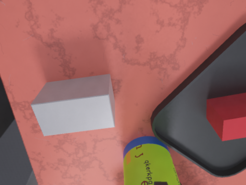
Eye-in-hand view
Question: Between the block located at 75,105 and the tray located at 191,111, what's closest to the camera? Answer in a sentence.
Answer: Between the block located at 75,105 and the tray located at 191,111, the one more in the foreground is the block.

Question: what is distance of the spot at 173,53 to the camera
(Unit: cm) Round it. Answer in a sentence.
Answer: The spot at 173,53 lies at roughly 22 cm from the camera.

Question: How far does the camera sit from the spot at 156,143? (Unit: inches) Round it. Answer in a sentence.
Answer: Seen from the camera, the spot at 156,143 lies at a depth of 10 in.

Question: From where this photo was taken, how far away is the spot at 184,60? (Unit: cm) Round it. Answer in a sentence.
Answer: The z-distance from the camera to the spot at 184,60 is 22 cm.

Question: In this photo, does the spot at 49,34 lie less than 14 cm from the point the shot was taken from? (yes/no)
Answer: No.

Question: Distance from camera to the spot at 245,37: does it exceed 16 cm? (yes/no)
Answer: Yes.

